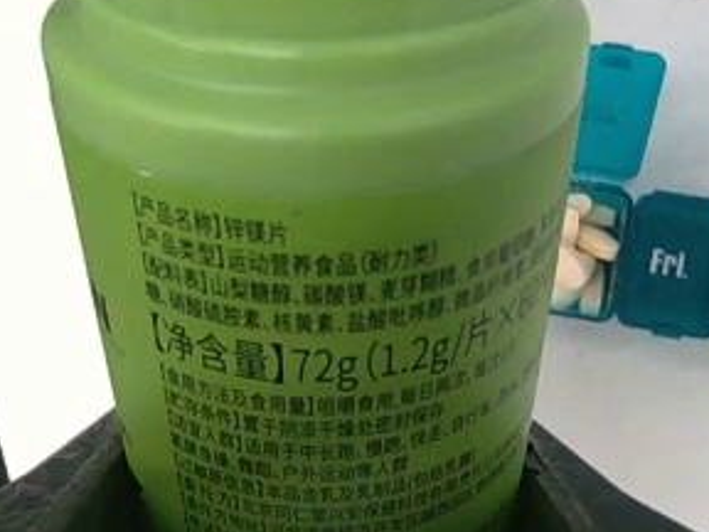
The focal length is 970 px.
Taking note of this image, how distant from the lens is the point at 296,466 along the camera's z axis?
91 mm

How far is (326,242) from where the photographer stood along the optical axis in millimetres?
77

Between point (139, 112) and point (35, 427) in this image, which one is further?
point (35, 427)

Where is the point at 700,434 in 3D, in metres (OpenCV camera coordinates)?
(0.104, 0.051, 0.288)

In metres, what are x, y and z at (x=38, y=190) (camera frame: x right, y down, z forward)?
(-0.106, -0.025, 0.324)

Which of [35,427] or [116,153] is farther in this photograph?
[35,427]

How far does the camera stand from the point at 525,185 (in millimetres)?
83

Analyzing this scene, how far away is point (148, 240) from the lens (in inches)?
3.19

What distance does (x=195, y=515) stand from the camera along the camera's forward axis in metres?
0.100

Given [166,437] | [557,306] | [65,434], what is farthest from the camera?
[65,434]

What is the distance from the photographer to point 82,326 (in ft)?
1.045

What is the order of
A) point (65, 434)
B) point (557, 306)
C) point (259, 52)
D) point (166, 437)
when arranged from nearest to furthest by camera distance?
point (259, 52) < point (166, 437) < point (557, 306) < point (65, 434)

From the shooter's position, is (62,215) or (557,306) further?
(62,215)

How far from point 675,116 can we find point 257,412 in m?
0.242

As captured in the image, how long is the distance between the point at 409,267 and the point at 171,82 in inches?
0.95

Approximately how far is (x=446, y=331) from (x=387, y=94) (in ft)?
0.078

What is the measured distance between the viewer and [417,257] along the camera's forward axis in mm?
80

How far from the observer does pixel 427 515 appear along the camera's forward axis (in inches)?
3.90

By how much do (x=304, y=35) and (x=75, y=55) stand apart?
2.1cm

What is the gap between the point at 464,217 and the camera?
8.0 centimetres

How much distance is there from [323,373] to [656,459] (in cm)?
23.1

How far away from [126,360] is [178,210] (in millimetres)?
23

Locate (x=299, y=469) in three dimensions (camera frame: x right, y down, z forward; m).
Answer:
(-0.005, 0.019, 0.091)
